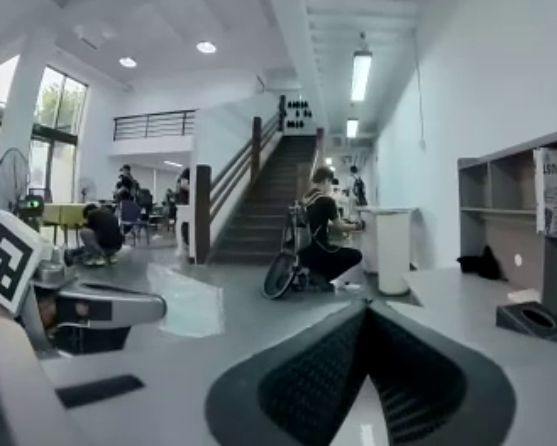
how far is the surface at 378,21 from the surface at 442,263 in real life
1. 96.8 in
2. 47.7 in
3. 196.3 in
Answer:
1
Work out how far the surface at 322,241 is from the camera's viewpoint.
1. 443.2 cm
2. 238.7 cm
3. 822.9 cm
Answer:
2
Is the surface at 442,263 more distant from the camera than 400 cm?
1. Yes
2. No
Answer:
2
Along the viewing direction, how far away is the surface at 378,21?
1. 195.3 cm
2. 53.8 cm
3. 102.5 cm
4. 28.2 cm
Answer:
1
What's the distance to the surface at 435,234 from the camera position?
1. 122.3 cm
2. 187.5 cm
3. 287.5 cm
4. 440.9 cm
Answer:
2
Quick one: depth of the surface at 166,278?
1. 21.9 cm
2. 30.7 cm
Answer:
2
